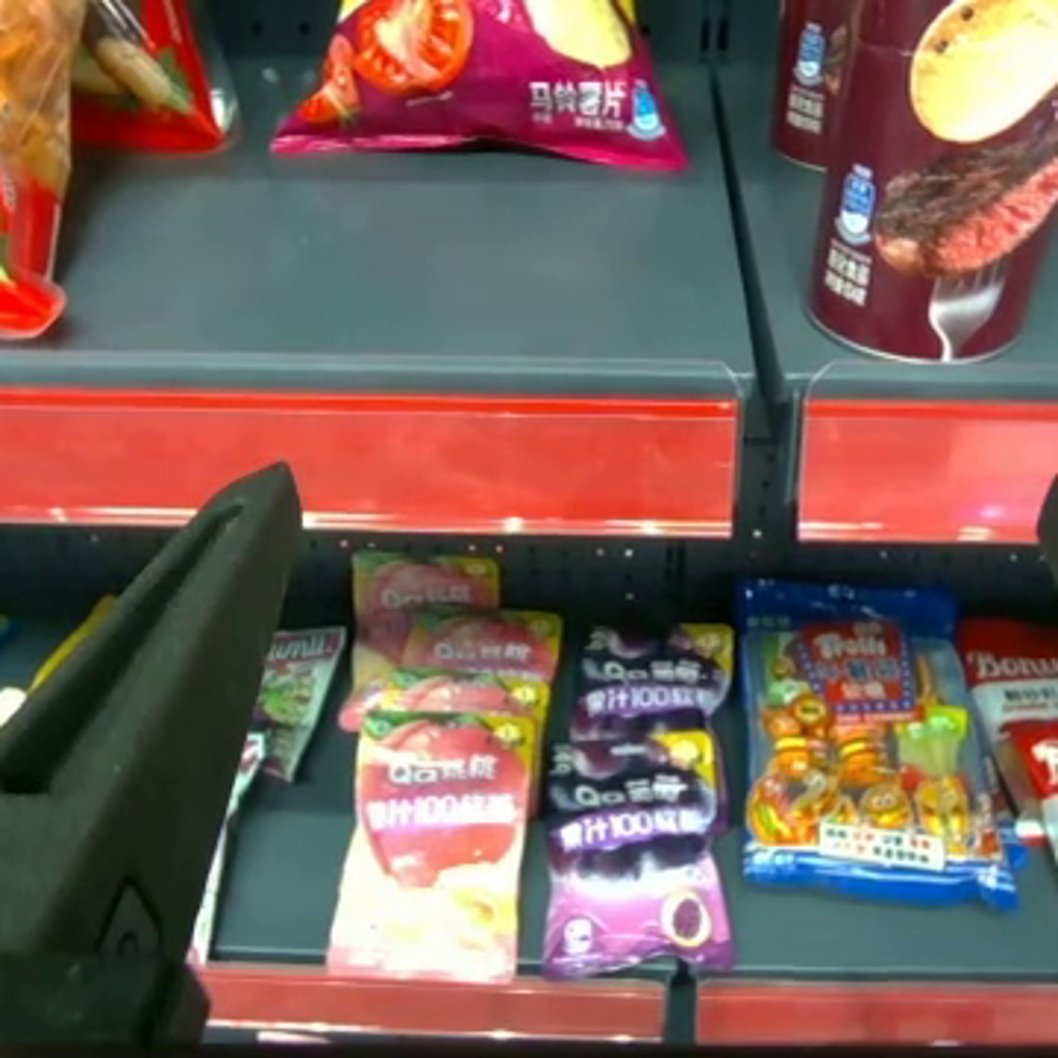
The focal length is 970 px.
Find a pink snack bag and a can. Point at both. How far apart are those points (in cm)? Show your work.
Pink snack bag: pixel (451, 72), depth ≈ 36.7 cm
Can: pixel (980, 72), depth ≈ 23.1 cm
Offset in the image plane ≈ 16.2 cm
Depth offset = 36.7 - 23.1 = 13.6 cm
Distance = sqrt(offset in the image plane^2 + depth offset^2) = sqrt(16.2^2 + 13.6^2) = 21.2 cm
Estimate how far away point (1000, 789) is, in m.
0.619
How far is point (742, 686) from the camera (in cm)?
65.7
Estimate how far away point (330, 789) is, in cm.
62.5
